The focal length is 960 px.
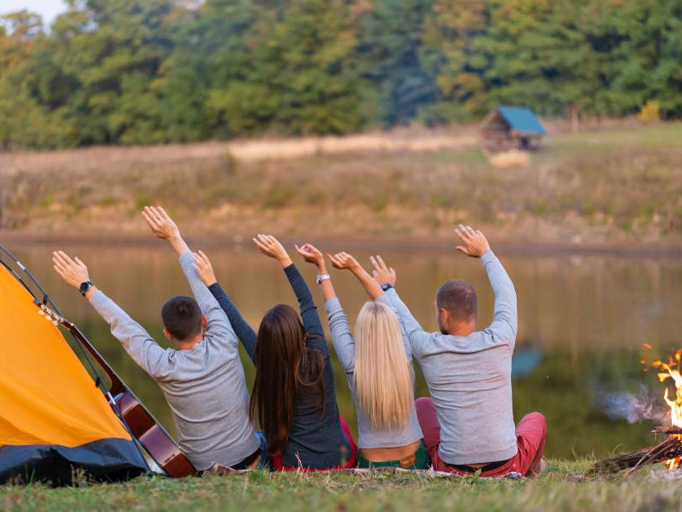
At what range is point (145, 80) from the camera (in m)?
52.8

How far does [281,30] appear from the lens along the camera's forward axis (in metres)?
49.0

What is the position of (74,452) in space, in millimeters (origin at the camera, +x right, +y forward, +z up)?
(-1554, 5589, -1143)

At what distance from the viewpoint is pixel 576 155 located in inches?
1278

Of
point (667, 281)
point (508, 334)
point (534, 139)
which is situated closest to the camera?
point (508, 334)

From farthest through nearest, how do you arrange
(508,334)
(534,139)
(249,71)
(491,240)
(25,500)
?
1. (249,71)
2. (534,139)
3. (491,240)
4. (508,334)
5. (25,500)

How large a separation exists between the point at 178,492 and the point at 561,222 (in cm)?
2583

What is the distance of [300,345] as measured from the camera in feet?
17.1

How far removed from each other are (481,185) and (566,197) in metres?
3.07

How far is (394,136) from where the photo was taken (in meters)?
42.0

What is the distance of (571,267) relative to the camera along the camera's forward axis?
79.5 feet

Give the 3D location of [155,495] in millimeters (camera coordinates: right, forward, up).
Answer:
(-889, 4607, -1147)

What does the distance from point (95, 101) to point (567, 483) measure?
167ft

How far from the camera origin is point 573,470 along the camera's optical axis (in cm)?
629

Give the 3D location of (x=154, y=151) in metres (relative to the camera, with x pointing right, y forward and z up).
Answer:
(-8.67, 44.55, 4.86)

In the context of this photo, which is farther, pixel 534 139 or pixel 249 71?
pixel 249 71

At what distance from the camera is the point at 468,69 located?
46.2 metres

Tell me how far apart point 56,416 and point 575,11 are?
41.4 m

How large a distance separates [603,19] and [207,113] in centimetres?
2037

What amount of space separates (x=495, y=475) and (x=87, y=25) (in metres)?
54.1

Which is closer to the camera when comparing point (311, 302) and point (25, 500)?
point (25, 500)

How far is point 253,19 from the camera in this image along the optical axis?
51210 millimetres

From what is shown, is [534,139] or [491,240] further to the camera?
[534,139]
